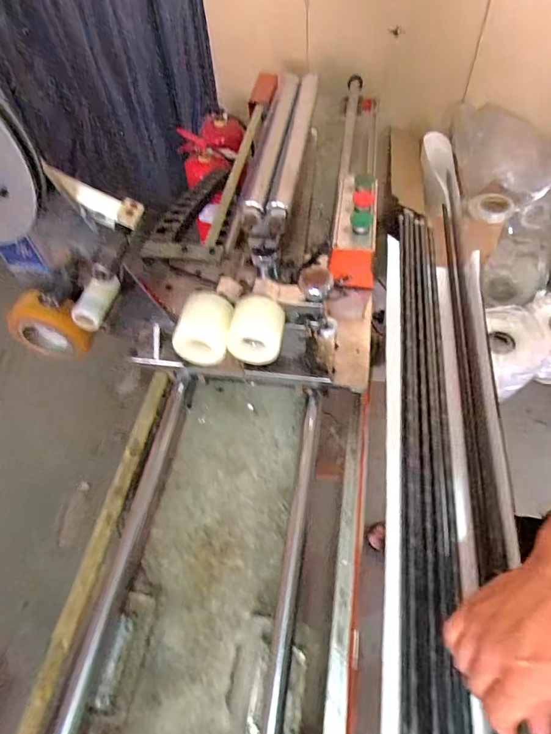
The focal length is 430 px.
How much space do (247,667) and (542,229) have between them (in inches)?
74.87

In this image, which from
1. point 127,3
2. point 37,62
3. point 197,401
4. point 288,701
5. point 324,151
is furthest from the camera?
point 37,62

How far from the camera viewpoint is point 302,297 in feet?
1.973

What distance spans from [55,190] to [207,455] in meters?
0.452

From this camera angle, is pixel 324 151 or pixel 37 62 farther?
pixel 37 62

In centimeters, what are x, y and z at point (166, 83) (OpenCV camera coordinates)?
(-47.3, -123.1, 187.9)

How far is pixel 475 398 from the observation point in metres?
0.727

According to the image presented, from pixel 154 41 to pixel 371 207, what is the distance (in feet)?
4.920

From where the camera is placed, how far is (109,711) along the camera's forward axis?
1.755ft

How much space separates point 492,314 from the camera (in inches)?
58.50

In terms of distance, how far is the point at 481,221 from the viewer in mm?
1583

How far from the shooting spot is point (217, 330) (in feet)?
1.889

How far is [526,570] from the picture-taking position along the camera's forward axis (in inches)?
13.90

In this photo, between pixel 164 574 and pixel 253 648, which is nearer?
pixel 253 648

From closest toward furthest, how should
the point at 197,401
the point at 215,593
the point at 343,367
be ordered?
the point at 215,593 → the point at 343,367 → the point at 197,401

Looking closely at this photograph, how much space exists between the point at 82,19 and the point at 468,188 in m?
1.704

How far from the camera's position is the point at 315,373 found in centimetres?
69.0

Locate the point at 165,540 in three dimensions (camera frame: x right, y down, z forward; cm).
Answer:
(-16.7, 26.4, 65.9)

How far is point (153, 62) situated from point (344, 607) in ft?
6.837

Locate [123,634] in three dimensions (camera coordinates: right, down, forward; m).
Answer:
(-0.202, 0.356, 0.576)

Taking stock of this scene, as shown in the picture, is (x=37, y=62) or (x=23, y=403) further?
(x=37, y=62)

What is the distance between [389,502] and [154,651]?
0.365 metres

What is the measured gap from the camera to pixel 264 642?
0.563 meters
